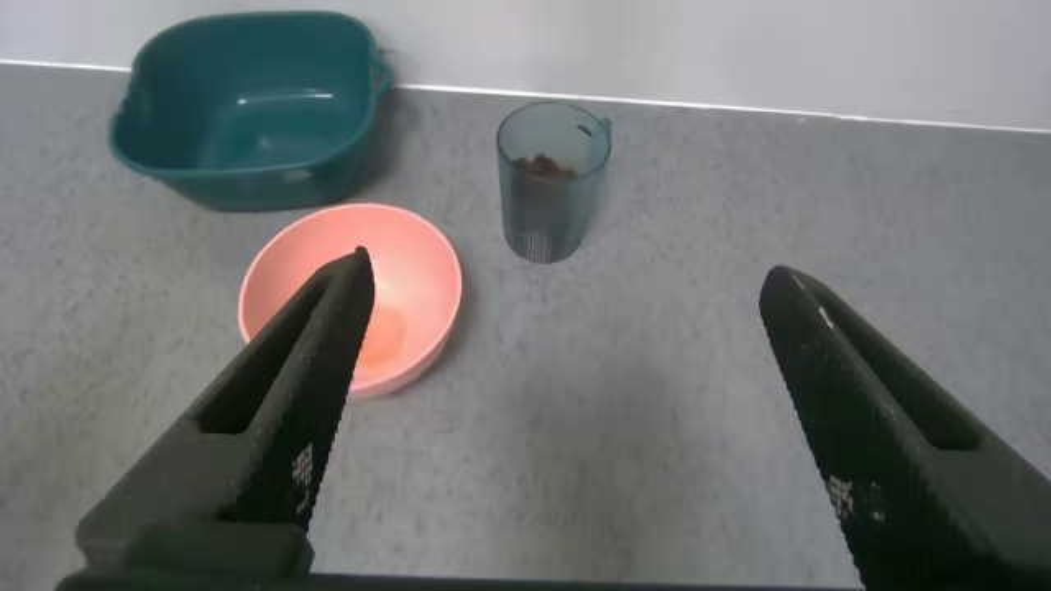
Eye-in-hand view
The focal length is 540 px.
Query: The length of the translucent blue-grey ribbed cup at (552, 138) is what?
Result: ~12.6 cm
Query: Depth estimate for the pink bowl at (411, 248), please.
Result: ~40.8 cm
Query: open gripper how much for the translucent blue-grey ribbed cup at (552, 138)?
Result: ~7.3 cm
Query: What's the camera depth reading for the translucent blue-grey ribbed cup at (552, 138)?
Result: ~42.8 cm
